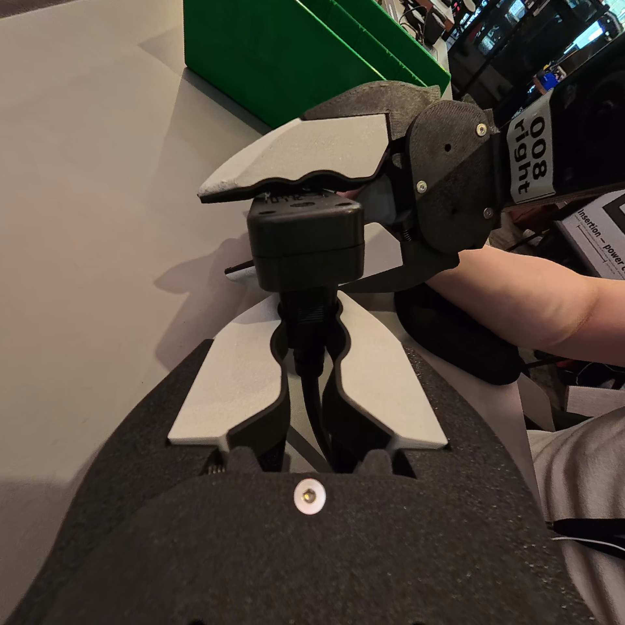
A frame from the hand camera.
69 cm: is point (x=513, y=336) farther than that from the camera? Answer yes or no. no
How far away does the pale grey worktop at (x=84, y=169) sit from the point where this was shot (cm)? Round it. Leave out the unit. 18
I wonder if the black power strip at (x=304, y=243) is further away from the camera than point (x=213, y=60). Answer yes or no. no
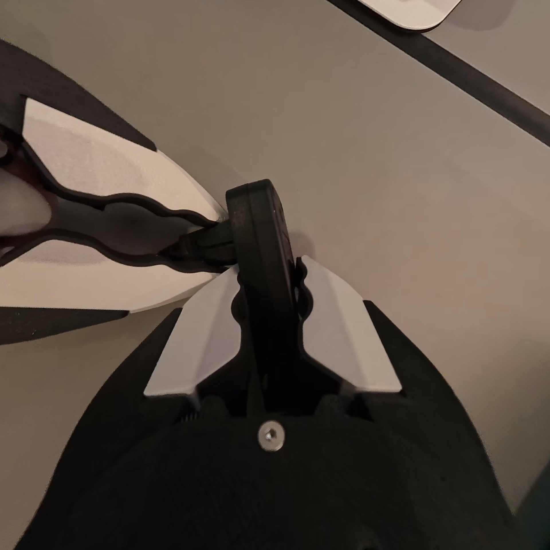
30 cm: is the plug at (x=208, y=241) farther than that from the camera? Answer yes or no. no
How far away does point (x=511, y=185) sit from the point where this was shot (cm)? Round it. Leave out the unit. 17
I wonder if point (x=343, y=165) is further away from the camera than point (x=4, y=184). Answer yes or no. yes
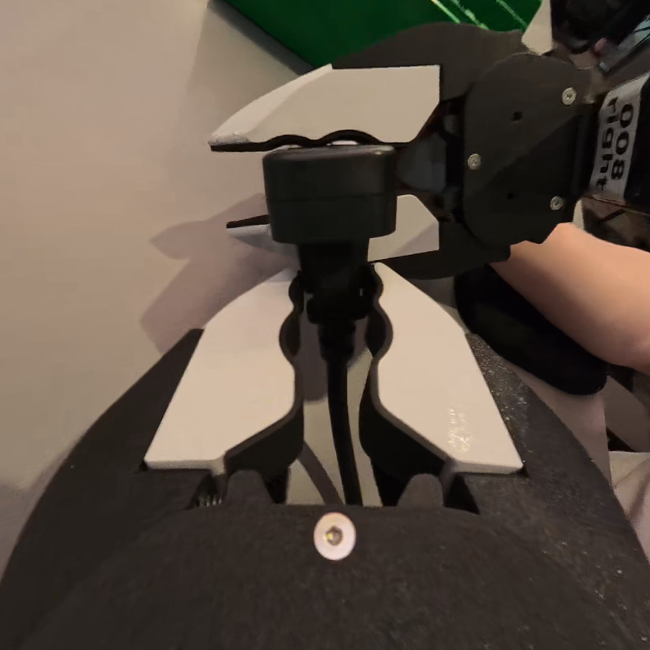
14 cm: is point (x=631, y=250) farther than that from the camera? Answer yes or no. yes
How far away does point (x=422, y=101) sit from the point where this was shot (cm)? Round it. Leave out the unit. 12
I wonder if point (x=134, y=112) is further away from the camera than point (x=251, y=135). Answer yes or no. yes
